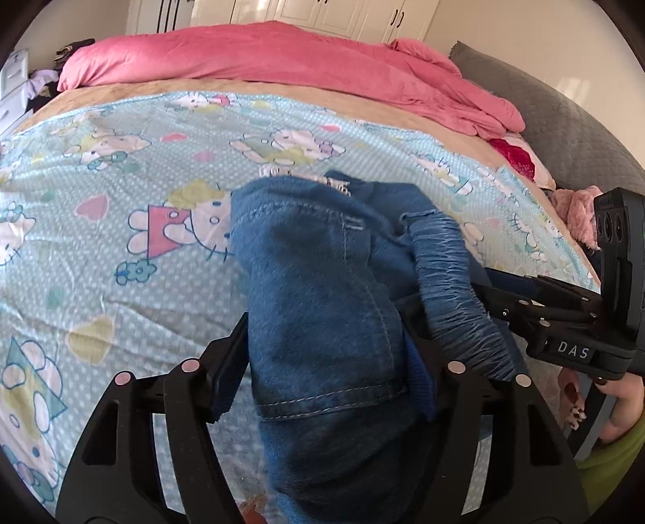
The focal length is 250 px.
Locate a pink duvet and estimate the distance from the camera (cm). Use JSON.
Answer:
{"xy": [282, 61], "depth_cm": 44.2}

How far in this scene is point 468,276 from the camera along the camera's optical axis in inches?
4.52

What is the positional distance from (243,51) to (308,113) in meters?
0.310

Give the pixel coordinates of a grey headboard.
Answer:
(564, 121)

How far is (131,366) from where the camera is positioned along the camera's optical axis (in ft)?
0.292

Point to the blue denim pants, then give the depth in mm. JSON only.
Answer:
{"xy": [323, 314], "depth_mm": 84}

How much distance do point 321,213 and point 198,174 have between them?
0.138m

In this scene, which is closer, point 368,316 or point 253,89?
point 368,316

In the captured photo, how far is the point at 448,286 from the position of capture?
11.0 centimetres

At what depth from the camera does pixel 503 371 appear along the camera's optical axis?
81 mm

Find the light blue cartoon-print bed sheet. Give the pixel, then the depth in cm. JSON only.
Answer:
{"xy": [121, 202], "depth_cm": 14.9}

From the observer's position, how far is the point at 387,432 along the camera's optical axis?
0.232 ft

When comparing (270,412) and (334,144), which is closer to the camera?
(270,412)

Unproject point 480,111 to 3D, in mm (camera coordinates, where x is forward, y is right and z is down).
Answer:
(797, 706, -648)

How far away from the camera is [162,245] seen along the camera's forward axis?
141mm

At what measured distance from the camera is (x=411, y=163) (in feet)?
1.059

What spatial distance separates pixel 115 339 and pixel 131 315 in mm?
18

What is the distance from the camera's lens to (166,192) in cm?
16.9

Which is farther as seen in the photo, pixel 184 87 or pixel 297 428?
pixel 184 87

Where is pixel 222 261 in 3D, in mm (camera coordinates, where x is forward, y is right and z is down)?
(148, -63, 3)

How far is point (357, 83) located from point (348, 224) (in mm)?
610
